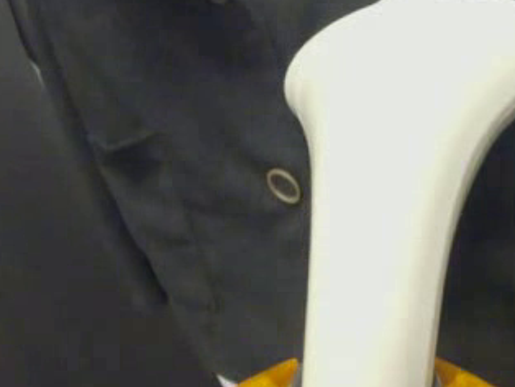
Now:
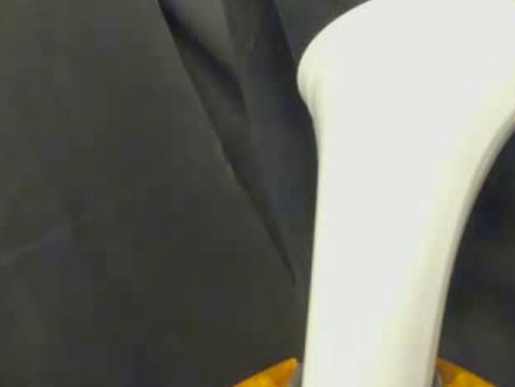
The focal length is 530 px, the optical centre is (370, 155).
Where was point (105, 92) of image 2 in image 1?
out of view
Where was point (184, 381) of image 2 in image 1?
out of view
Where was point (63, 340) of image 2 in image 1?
out of view
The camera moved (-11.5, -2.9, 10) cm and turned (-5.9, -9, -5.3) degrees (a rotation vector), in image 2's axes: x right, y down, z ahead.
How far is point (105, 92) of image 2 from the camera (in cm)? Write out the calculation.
Same point in image 1: out of view, so can't triangulate
Estimated depth ≈ 79.4 cm
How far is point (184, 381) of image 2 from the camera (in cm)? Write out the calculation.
Same point in image 1: out of view, so can't triangulate
Estimated depth ≈ 97.7 cm
